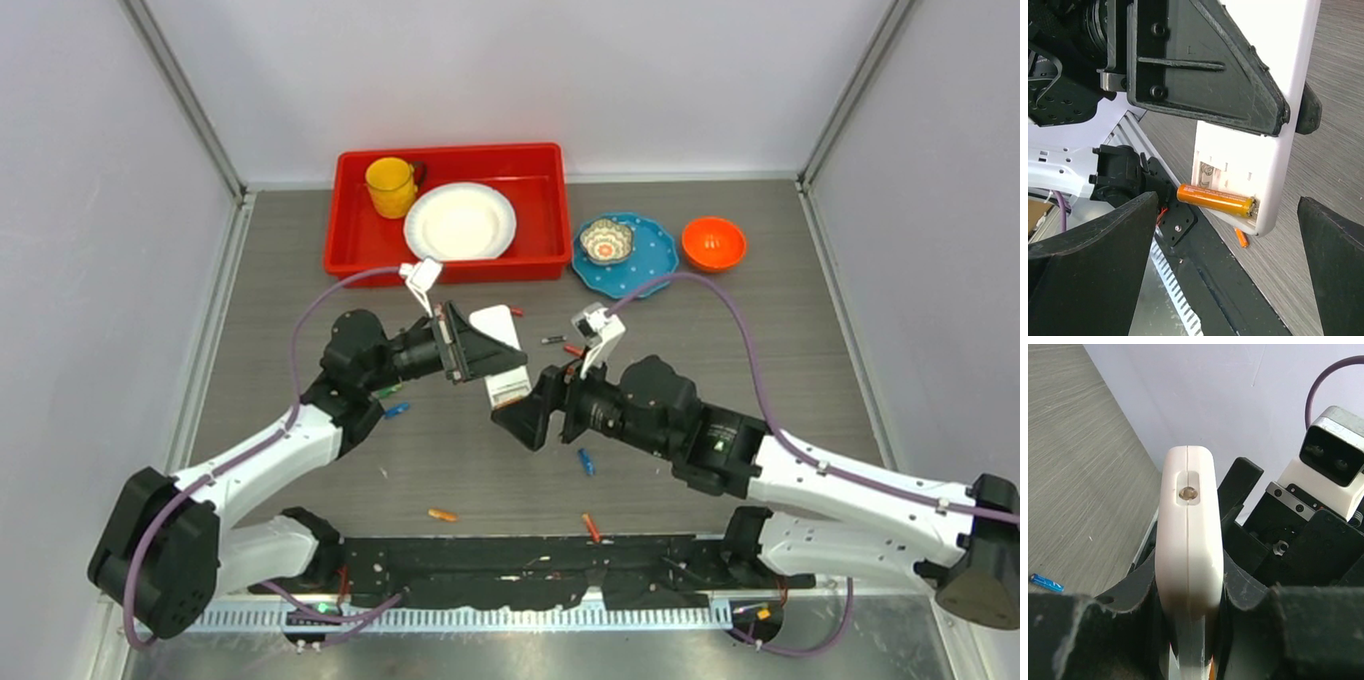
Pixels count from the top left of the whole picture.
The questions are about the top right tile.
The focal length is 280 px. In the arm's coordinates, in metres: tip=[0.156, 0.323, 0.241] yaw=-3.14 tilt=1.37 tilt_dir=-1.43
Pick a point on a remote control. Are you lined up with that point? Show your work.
Remote control: at (1298, 77)
Where the gripper would land if lowered straight down: (1226, 200)
Gap right in the picture ≈ 0.058 m
Gap up in the picture ≈ 0.031 m
Picture right, in the arm's axes = (cos(yaw), sin(yaw)) = (cos(-3.14), sin(-3.14)) = (-1.000, -0.002)
Picture up, in the arm's axes = (-sin(yaw), cos(yaw)) = (0.002, -1.000)
Move = gap right × picture right + gap up × picture up = 0.058 × (-1.000, -0.002) + 0.031 × (0.002, -1.000) = (-0.058, -0.031) m
Target = tip + move = (0.156, 0.323) + (-0.058, -0.031) = (0.098, 0.292) m
Distance to move = √((-0.058)² + (-0.031)²) = 0.066 m
Lined up (within 0.02 m)? 0.066 ≥ 0.02, so no
